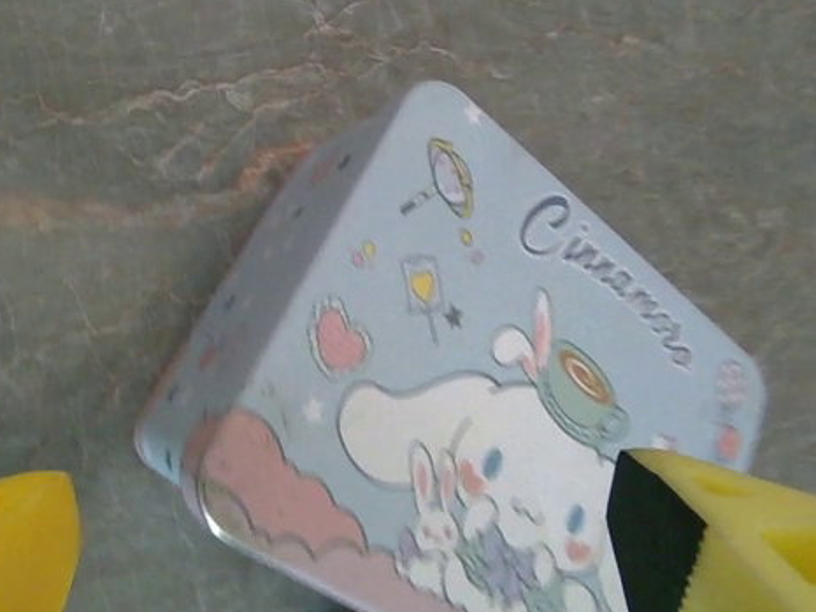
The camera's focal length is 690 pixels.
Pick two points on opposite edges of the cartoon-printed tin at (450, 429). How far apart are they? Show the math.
Real size ≈ 12.9 cm
Endpoints: (341, 600), (591, 213)
Size in the image = √((591 - 341)² + (600 - 213)²) = 461 px
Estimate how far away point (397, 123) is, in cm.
18.1
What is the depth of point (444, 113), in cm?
18.8
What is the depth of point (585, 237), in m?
0.208
